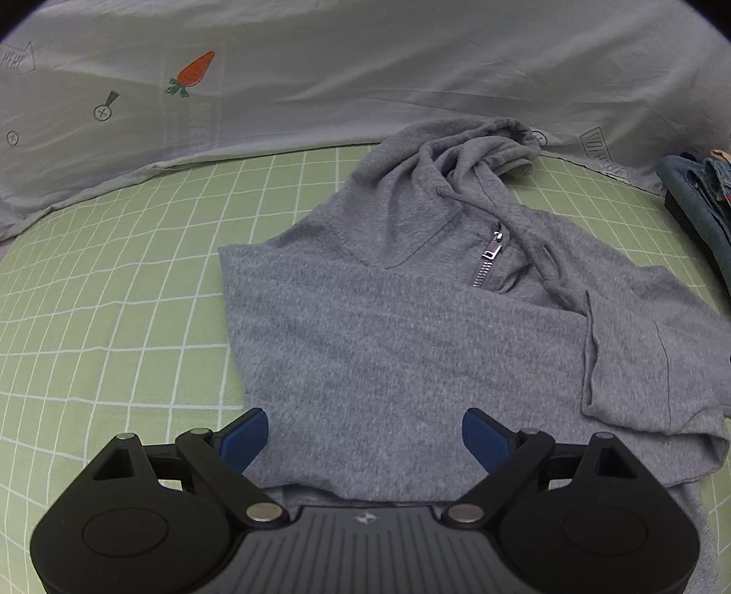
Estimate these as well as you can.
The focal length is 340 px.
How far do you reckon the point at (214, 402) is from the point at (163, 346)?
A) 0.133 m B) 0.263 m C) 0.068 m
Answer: C
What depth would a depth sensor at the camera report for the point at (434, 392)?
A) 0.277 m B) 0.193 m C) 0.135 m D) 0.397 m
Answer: B
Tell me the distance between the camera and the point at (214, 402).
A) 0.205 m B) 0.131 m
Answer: A
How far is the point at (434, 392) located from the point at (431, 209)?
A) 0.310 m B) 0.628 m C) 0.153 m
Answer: C
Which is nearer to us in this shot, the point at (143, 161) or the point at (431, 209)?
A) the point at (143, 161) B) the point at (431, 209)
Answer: B
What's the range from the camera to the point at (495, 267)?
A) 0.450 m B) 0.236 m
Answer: B
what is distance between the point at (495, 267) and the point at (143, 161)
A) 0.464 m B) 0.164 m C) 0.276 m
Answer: A
